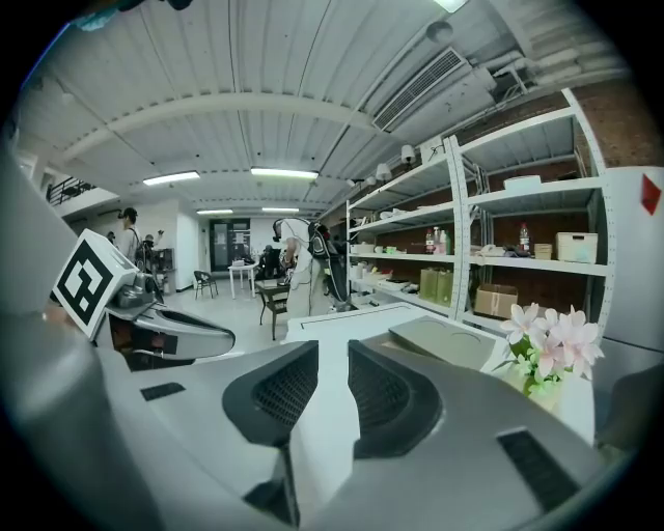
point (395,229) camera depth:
244.3 centimetres
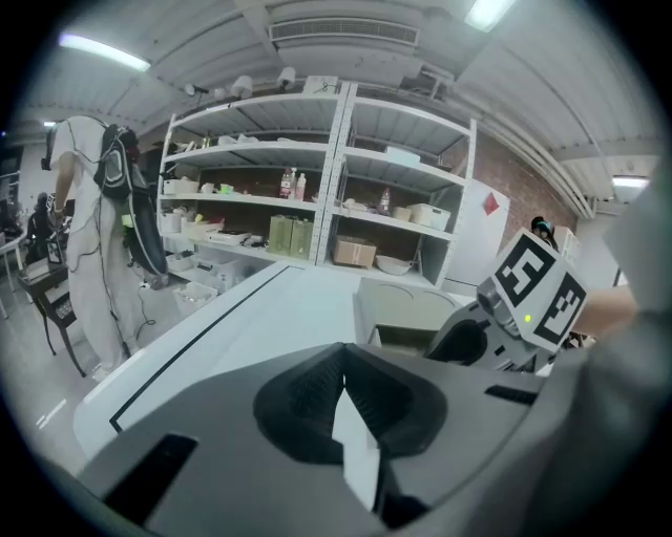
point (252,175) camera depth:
160.1 centimetres
